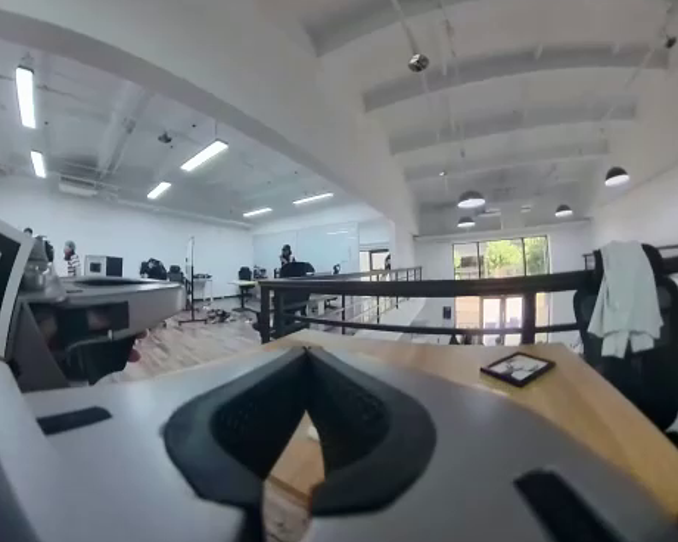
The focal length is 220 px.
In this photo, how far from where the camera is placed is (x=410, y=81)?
102.67 inches

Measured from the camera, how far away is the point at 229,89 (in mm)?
1057

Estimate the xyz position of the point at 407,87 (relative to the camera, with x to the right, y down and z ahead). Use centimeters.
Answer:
(117.0, -278.0, 273.6)

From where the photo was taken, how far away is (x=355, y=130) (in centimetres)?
286.0

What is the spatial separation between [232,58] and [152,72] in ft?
2.002

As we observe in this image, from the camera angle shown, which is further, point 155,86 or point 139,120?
point 139,120

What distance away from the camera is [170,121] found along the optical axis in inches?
103.24

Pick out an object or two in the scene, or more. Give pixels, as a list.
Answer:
- white garment [625, 298]

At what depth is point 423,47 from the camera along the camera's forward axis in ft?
6.298

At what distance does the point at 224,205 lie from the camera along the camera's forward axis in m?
6.033

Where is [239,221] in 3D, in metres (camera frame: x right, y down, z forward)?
(-3.025, -1.478, 6.193)

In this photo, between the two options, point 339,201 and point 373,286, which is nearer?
point 373,286

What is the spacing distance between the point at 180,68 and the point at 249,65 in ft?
2.039

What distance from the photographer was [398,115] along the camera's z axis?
11.192 ft

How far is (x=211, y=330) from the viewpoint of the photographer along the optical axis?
351.0 cm

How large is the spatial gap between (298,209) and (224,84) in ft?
16.378

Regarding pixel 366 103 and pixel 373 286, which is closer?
pixel 373 286

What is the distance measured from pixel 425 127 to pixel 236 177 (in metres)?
4.731
